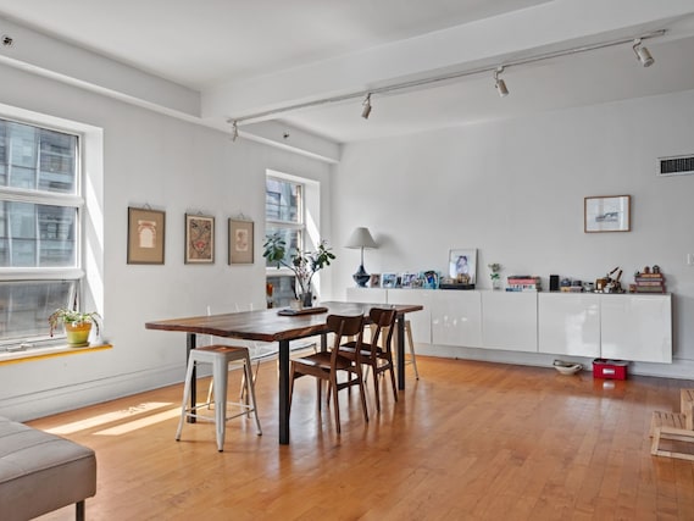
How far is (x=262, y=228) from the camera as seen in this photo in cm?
648

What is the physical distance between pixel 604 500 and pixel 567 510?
0.84ft

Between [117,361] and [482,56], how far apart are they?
3.97 metres

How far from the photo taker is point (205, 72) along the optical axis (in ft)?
16.1

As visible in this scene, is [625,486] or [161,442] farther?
[161,442]

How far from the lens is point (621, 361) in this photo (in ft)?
18.7

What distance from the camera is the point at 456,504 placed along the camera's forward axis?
2.65m

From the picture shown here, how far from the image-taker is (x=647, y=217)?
18.7 ft

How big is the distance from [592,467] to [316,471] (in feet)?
5.26

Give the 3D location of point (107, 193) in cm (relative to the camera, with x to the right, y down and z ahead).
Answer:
(-213, -60, 467)

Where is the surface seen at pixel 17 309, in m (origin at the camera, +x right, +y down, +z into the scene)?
(-2.67, 0.40, 4.23)

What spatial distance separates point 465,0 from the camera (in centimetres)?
363

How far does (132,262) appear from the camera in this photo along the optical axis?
16.0 ft

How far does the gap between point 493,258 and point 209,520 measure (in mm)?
4929

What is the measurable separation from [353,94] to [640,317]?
355cm

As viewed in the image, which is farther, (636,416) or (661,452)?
(636,416)

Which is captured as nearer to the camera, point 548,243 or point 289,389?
point 289,389

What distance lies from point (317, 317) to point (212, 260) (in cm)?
202

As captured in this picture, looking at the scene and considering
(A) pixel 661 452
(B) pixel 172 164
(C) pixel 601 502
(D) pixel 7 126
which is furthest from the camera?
(B) pixel 172 164

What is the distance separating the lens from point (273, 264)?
701 cm

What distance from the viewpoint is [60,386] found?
14.0 ft

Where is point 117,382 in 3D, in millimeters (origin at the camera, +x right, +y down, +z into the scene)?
(-2063, 1096, 4711)

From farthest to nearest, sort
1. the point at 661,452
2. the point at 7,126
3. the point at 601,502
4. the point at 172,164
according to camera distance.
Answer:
the point at 172,164, the point at 7,126, the point at 661,452, the point at 601,502
